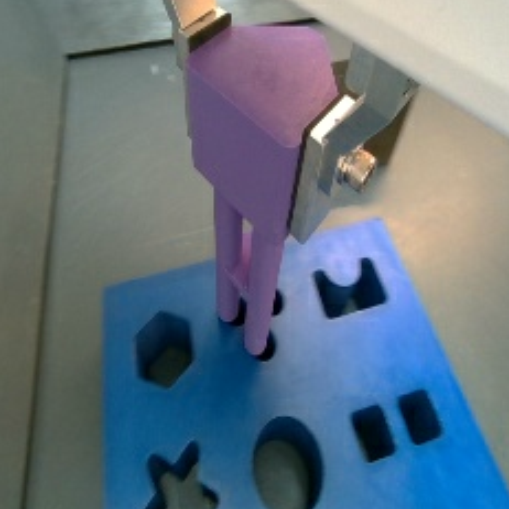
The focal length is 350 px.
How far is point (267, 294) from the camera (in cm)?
18.3
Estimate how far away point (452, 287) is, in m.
0.32
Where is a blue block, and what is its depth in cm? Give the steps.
Pixel: (371, 397)
Edges: (104, 367), (448, 367)
Size in pixels = 448 - 104 = 344 px
True size ≈ 23.2 cm
Distance from the camera = focal length × true size / size in pixels = 350 × 23.2 / 344 = 23.6 cm
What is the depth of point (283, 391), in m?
0.23
